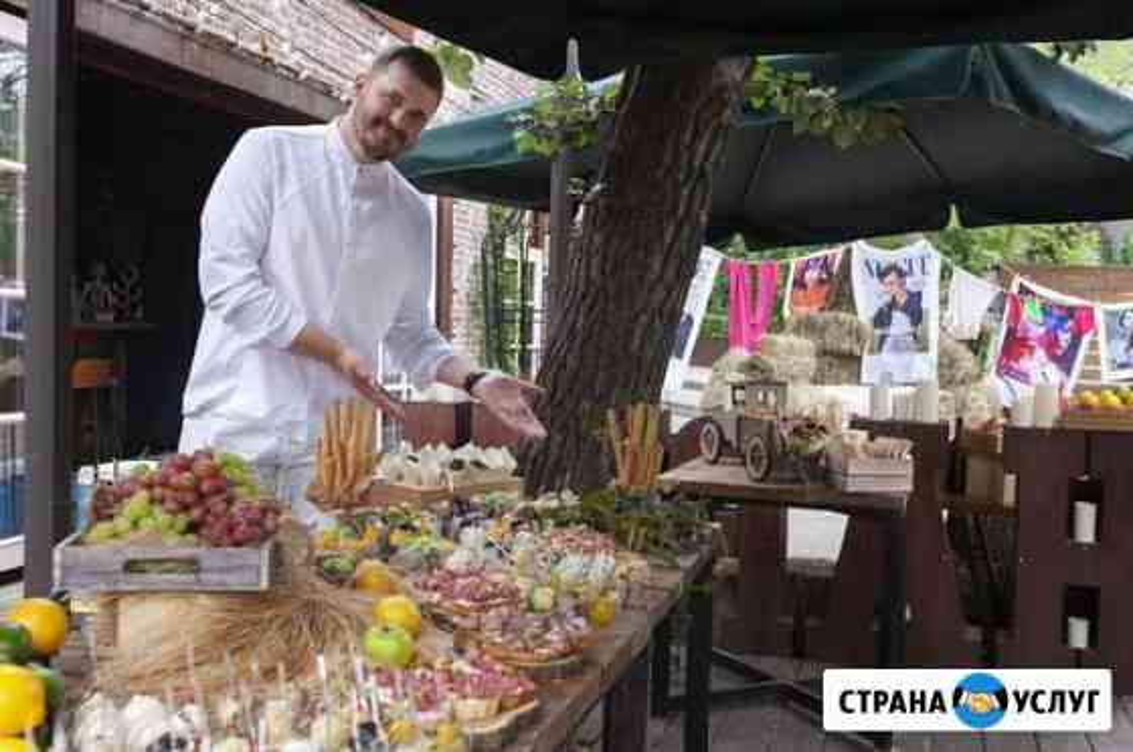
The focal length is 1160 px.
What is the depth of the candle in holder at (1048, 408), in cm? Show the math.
Endpoints: (1047, 383), (1047, 427)
True size ≈ 18.7 cm
Apparent size = 427 − 383 = 44 px
Depth = focal length × true size ÷ apparent size = 1160 × 18.7 ÷ 44 = 493.0 cm
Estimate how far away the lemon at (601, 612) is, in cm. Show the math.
Endpoints: (601, 593), (601, 628)
True size ≈ 6.4 cm
Apparent size = 628 − 593 = 35 px
Depth = focal length × true size ÷ apparent size = 1160 × 6.4 ÷ 35 = 212.1 cm
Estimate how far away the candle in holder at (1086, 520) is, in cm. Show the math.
Endpoints: (1085, 501), (1084, 544)
True size ≈ 17.8 cm
Apparent size = √((1085 − 1084)² + (544 − 501)²) = 43 px
Depth = focal length × true size ÷ apparent size = 1160 × 17.8 ÷ 43 = 480.2 cm
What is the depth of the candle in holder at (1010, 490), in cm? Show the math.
Endpoints: (1010, 473), (1008, 506)
True size ≈ 14.7 cm
Apparent size = √((1010 − 1008)² + (506 − 473)²) = 33 px
Depth = focal length × true size ÷ apparent size = 1160 × 14.7 ÷ 33 = 516.7 cm
